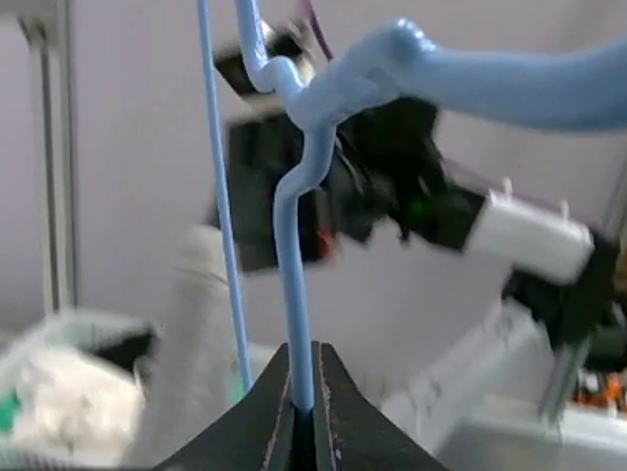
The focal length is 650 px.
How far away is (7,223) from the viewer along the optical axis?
3.297 feet

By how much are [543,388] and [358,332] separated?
0.293 m

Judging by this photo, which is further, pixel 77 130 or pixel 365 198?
pixel 77 130

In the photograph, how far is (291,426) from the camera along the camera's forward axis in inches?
4.05

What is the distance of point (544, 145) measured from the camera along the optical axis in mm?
824

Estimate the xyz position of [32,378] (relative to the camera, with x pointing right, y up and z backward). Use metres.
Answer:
(-0.310, -0.158, -0.708)

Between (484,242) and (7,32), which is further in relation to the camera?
(7,32)

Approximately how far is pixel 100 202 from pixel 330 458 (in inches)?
36.05

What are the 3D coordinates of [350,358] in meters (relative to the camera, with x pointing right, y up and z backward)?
(0.056, -0.188, -0.984)

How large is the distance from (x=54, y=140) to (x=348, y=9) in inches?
15.58

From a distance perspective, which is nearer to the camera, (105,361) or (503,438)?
(105,361)

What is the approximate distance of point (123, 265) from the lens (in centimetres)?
97.3

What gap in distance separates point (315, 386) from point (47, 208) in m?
0.812

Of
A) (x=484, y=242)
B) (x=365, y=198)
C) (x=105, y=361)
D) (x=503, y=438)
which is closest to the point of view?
(x=365, y=198)

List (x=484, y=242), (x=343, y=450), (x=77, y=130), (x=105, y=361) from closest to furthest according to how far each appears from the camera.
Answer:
(x=343, y=450) < (x=484, y=242) < (x=105, y=361) < (x=77, y=130)

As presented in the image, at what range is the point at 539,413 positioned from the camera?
978 mm

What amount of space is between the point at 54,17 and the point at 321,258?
532mm

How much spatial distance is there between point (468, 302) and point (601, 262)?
0.291 metres

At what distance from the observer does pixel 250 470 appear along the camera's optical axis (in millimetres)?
77

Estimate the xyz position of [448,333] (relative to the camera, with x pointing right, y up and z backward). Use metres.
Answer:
(0.196, -0.143, -0.944)

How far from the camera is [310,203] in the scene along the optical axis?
40.8 cm

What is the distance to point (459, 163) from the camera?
84.5 cm

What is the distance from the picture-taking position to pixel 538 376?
96.4 cm
